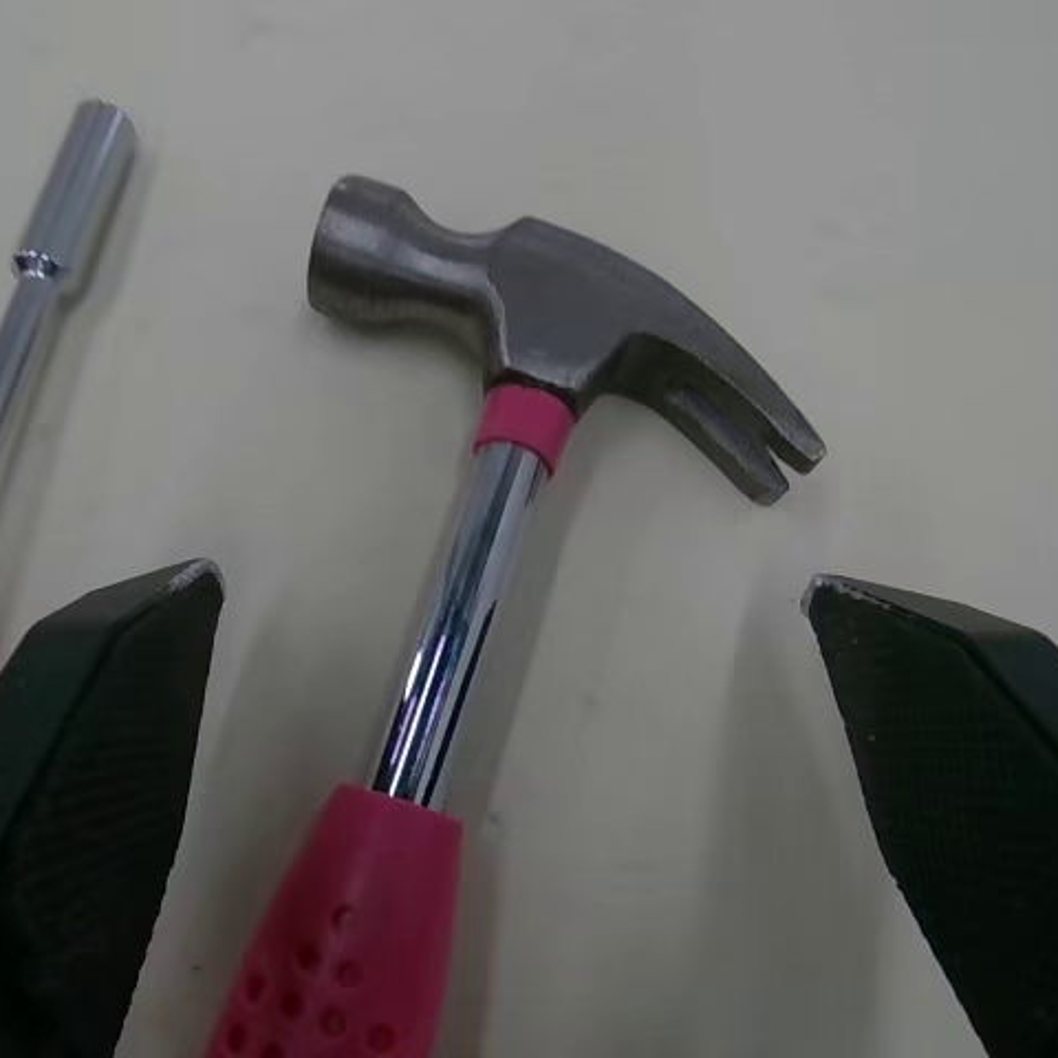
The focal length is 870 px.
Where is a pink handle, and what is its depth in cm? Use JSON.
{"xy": [342, 979], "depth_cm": 8.9}
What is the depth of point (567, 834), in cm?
10.8
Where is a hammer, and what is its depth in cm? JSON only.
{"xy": [567, 325], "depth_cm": 11.7}
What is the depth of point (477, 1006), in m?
0.10
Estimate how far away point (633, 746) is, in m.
0.11
